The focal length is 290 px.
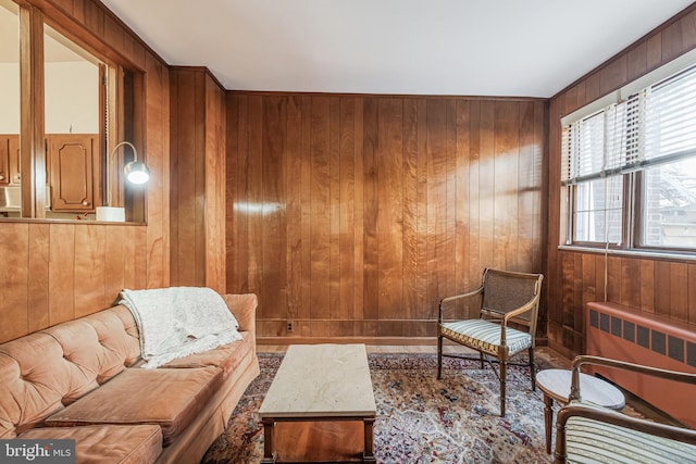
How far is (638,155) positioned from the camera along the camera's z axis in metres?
2.19

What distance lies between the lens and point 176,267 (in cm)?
263

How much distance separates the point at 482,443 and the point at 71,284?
2.62 meters

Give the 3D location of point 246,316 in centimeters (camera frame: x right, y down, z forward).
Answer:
(-82, 69, 235)

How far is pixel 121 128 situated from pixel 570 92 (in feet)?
13.2

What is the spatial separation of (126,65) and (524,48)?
10.2ft

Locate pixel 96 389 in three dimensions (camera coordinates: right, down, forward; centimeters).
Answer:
(-132, 83, 152)

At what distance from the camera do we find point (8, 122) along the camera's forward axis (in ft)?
6.87

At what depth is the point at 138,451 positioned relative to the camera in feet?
3.66

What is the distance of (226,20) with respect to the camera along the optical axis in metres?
2.00

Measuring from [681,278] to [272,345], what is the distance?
3.31 m

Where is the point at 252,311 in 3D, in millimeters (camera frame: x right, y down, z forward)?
(-784, 654, 2391)

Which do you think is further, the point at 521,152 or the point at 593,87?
the point at 521,152

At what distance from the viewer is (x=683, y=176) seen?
1958 millimetres

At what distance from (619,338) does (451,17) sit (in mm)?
2515

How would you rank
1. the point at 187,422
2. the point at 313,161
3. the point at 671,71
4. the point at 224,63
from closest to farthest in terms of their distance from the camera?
1. the point at 187,422
2. the point at 671,71
3. the point at 224,63
4. the point at 313,161

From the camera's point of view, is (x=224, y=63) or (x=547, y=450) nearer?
(x=547, y=450)

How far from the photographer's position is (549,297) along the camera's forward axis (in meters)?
3.10

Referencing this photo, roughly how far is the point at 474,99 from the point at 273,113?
215cm

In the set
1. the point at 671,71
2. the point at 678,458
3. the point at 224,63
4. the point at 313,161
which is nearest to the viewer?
the point at 678,458

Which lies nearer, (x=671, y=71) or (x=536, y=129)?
(x=671, y=71)

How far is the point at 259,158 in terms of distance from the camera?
10.1 ft

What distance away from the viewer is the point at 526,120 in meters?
3.12
